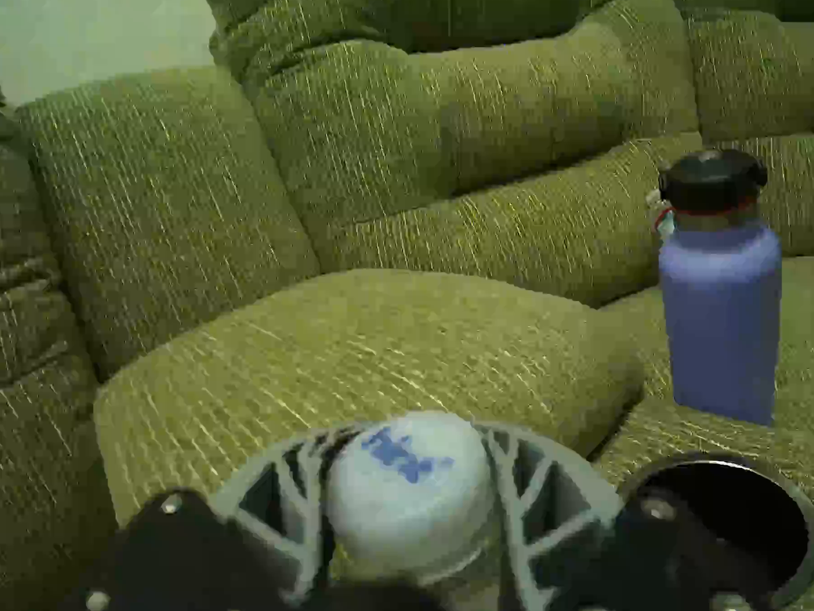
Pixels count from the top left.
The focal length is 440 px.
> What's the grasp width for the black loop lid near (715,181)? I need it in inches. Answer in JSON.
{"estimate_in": 2.3}
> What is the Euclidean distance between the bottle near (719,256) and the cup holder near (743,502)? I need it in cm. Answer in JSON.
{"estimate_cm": 14.1}
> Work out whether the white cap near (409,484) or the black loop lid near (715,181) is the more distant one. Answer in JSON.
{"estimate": "black loop lid"}
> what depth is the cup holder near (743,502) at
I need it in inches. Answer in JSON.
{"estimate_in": 8.7}
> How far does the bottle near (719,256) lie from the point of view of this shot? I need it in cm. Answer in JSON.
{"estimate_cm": 23.1}
